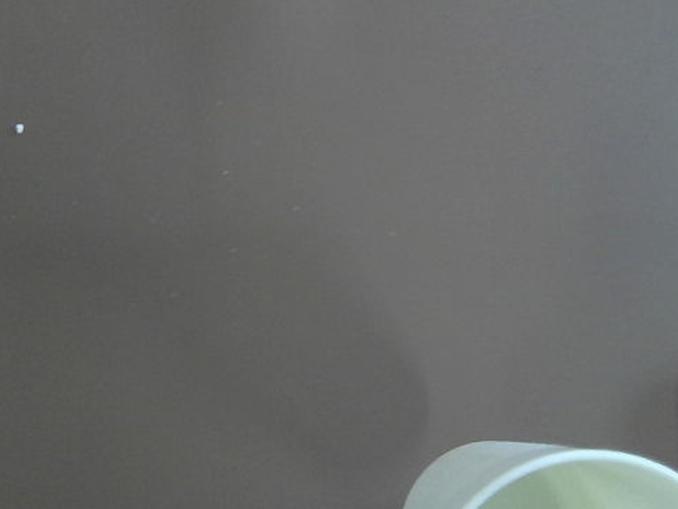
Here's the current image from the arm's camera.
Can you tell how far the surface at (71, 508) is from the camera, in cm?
About 24.9 centimetres from the camera.
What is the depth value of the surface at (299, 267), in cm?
About 26.3 centimetres from the camera.
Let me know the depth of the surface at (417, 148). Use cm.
I'd say 27.1 centimetres.
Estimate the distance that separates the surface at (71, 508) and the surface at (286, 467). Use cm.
Straight line: 8.1 centimetres.
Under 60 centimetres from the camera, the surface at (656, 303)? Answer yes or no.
Yes
